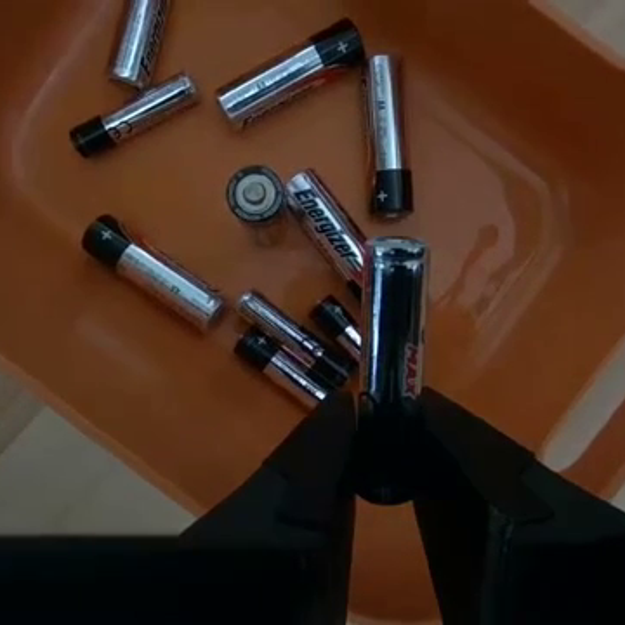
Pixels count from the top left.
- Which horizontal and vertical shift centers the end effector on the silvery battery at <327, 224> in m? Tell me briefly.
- 0.01 meters left and 0.02 meters up.
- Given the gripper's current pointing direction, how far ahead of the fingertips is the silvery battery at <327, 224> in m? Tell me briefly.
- 0.08 meters from the fingertips.
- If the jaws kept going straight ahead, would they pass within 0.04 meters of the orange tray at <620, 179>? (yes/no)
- no
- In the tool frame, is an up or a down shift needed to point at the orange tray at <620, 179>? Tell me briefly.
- Move up.
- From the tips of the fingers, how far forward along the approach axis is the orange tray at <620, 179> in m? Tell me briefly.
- The orange tray at <620, 179>: 0.07 meters.
